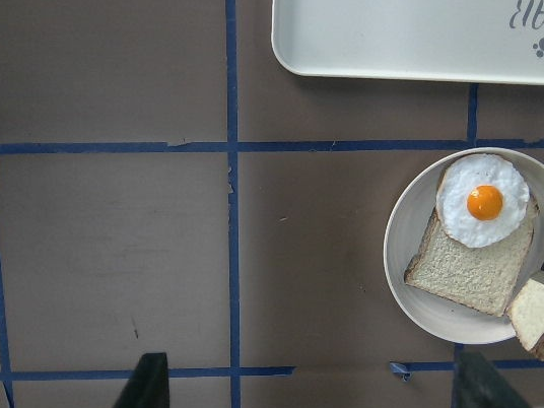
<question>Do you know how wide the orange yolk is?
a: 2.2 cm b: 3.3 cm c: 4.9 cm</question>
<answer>b: 3.3 cm</answer>
